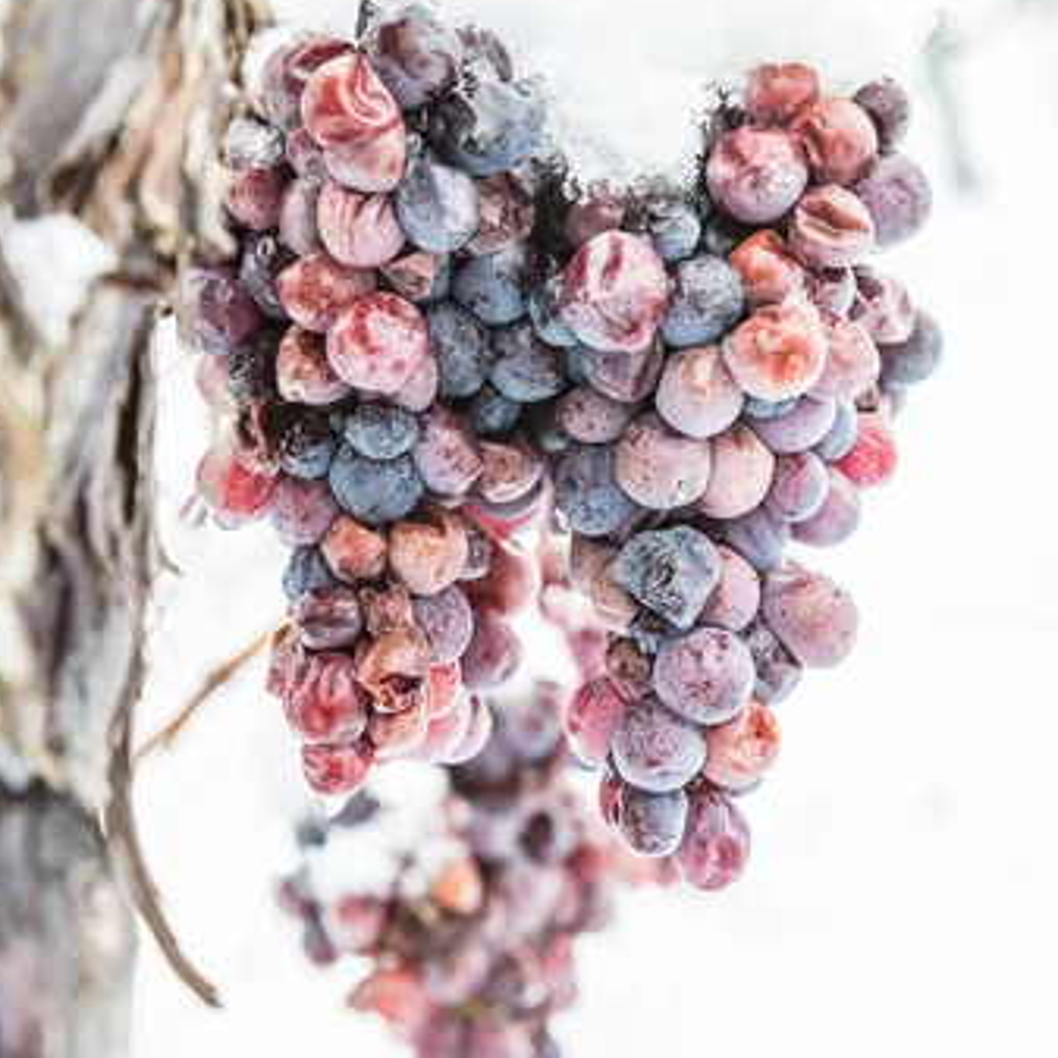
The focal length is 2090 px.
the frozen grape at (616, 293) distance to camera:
267 millimetres
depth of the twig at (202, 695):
329 millimetres
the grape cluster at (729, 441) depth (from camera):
286 millimetres
